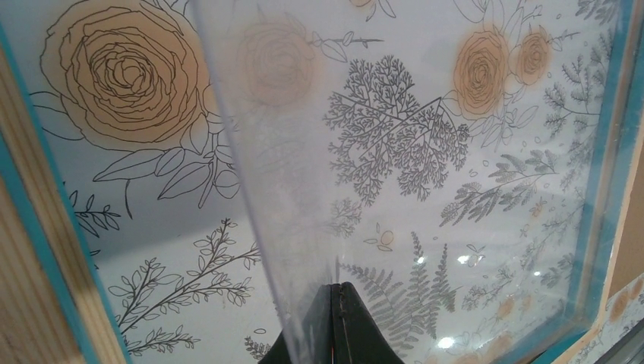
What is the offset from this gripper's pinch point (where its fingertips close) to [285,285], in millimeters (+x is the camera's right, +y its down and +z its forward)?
(-17, 7, 36)

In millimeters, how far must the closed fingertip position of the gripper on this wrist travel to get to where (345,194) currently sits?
50

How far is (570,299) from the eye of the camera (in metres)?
0.272

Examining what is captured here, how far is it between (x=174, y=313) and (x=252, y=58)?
0.294ft

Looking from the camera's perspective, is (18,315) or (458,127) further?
(458,127)

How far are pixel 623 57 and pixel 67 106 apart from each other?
0.979 ft

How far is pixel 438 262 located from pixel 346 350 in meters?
0.132

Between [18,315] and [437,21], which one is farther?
[437,21]

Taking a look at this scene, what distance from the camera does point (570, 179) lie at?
0.226 metres

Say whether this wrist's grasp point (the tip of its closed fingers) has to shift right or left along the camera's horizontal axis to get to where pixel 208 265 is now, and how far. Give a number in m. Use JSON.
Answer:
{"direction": "left", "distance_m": 0.042}

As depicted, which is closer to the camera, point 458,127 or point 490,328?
point 458,127

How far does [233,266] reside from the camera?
0.388 feet

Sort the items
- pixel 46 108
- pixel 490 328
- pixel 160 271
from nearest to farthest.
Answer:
pixel 46 108 → pixel 160 271 → pixel 490 328

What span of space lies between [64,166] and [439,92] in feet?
0.458

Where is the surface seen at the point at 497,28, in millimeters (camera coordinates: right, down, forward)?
(83, -73, 155)

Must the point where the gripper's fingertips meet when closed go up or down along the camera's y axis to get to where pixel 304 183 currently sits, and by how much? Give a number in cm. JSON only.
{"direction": "up", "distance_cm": 3.3}

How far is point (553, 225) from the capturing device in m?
0.230

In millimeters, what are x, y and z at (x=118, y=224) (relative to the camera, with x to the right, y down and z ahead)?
(-61, 13, 97)

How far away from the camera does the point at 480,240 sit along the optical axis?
191 millimetres

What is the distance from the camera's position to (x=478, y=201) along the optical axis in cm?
18.1

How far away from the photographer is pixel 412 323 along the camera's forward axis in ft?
0.586

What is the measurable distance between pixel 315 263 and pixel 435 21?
112 mm

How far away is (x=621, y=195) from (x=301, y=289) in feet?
0.807

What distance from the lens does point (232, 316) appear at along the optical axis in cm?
12.3

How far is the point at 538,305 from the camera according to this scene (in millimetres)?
250

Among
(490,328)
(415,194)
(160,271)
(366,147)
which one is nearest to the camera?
(160,271)

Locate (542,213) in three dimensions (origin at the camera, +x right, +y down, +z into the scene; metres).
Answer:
(0.147, 0.022, 0.218)
